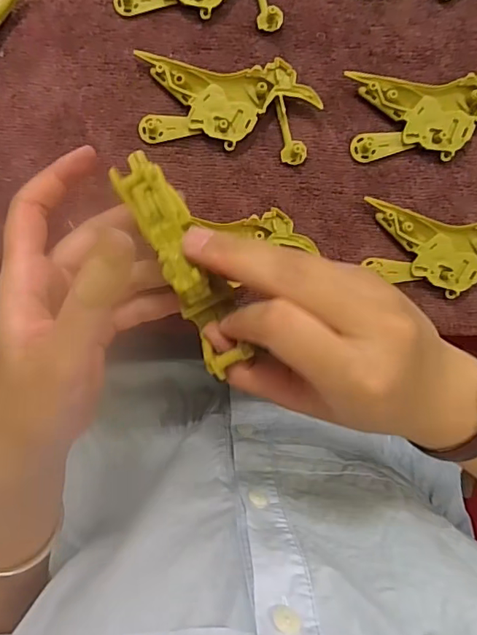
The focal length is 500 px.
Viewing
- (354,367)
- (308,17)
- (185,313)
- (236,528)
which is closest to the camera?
(354,367)

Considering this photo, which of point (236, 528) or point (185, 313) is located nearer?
point (185, 313)

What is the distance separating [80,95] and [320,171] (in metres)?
0.148

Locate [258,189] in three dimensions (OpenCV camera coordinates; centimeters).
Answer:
(1.1, -7.6, 29.1)

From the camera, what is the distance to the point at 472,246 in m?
0.300

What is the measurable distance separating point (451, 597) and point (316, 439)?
0.145 meters

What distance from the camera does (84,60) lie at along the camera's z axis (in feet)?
0.909

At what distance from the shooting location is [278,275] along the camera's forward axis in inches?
7.20

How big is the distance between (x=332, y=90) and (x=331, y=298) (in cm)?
16.6

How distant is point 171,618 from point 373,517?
11.9cm

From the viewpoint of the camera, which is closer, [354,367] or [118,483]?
[354,367]

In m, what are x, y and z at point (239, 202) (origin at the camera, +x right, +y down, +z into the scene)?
(0.000, -0.069, 0.291)

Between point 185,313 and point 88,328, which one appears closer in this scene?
point 88,328

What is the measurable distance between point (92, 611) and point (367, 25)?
33.5 centimetres

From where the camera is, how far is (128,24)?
0.276 metres

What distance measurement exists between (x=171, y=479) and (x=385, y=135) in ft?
0.782

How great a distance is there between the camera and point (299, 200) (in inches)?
11.55

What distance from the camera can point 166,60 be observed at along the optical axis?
0.274 metres

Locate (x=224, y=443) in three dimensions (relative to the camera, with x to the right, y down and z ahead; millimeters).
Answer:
(-11, 86, 343)

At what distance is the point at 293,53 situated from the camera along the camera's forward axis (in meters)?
0.286

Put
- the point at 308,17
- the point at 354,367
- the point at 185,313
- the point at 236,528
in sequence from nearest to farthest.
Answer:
the point at 354,367 < the point at 185,313 < the point at 236,528 < the point at 308,17

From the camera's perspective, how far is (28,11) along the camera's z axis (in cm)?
27.1

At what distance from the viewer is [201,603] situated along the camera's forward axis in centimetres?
21.4
